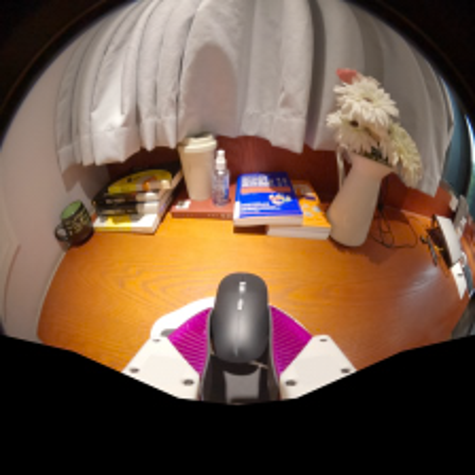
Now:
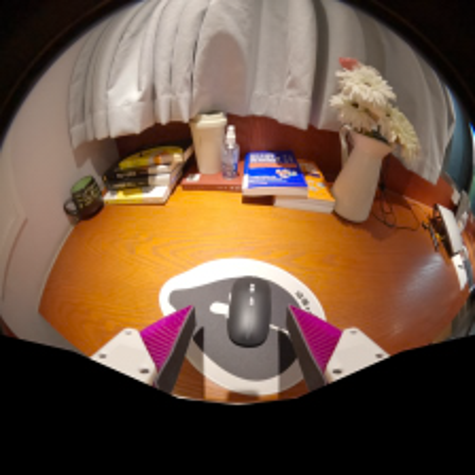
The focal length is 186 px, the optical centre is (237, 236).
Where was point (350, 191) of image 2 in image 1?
[347, 216]
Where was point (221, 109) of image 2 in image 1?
[210, 130]
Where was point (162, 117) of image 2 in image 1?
[147, 143]
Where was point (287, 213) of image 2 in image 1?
[280, 242]
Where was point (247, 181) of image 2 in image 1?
[238, 208]
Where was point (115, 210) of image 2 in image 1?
[105, 239]
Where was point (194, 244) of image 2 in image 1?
[184, 280]
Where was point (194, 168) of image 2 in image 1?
[183, 193]
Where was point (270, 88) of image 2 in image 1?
[262, 105]
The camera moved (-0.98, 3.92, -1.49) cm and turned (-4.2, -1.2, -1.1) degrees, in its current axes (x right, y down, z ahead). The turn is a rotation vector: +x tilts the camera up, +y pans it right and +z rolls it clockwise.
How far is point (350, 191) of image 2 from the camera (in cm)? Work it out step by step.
Match in image 1: (347, 216)
Lens distortion: too large to triangulate
Depth ≈ 36.8 cm
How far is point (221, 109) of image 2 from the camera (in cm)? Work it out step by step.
Match in image 1: (210, 130)
Lens distortion: too large to triangulate
Depth ≈ 37.9 cm
